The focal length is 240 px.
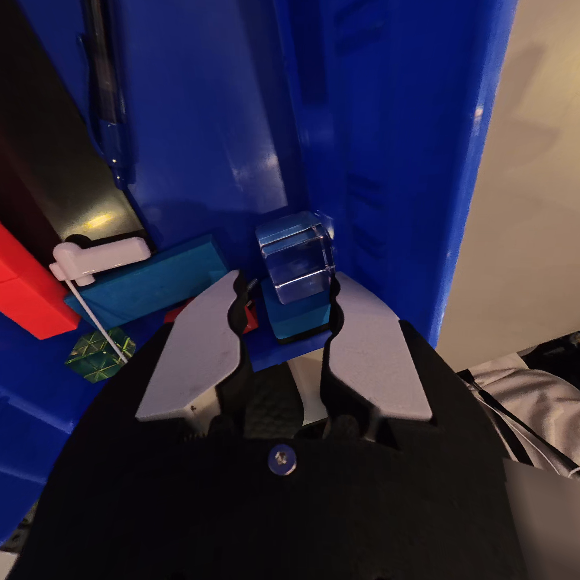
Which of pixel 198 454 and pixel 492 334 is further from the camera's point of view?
pixel 492 334

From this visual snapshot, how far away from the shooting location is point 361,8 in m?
0.065

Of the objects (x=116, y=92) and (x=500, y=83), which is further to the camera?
(x=500, y=83)

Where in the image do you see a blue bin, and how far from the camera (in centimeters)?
(204, 125), 12.2 centimeters

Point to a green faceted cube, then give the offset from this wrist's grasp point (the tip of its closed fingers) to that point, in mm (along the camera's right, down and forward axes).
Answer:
(100, 355), offset (-120, 50, 11)

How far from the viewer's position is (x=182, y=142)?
4.86 inches

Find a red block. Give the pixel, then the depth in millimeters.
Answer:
[27,291], 122 millimeters

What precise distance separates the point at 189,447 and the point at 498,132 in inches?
9.38

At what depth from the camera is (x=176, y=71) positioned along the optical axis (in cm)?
10.8

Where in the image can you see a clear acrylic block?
[293,256]

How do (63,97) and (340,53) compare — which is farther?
(63,97)

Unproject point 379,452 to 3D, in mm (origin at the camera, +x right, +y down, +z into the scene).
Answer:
(19, 34, 51)

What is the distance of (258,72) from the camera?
115mm

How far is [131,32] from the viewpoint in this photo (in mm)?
99

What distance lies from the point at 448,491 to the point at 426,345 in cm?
4.4

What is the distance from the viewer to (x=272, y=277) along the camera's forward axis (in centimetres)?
13.7

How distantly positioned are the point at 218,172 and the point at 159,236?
0.052 m

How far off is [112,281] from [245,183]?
95 millimetres

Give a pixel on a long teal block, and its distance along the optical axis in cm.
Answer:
[150, 282], 14.5 cm

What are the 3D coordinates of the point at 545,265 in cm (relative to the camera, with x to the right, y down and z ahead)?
(26.8, -2.6, 25.5)

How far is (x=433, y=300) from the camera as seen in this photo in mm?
85

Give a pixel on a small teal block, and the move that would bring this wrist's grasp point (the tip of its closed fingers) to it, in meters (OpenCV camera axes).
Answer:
(298, 317), offset (0.006, 0.025, 0.000)

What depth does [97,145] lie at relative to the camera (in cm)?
11.0
